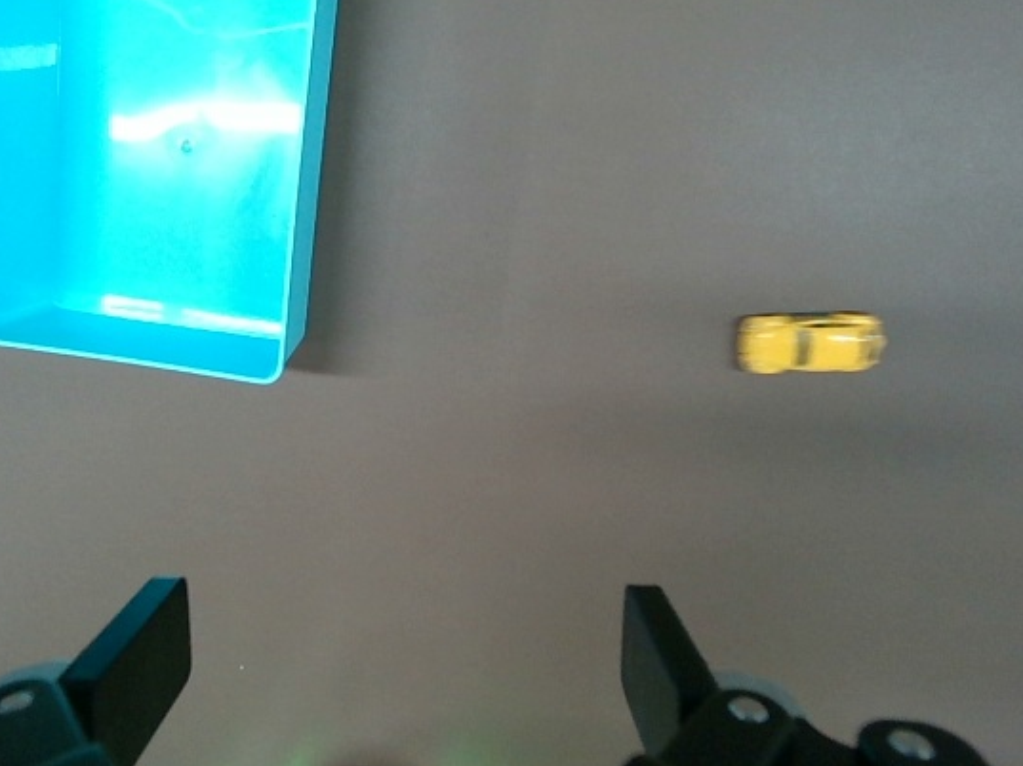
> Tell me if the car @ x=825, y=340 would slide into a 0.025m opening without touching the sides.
no
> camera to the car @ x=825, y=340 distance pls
The car @ x=825, y=340 sits 57.3cm from the camera.
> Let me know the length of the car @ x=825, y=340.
The overall length of the car @ x=825, y=340 works out to 12.3cm.
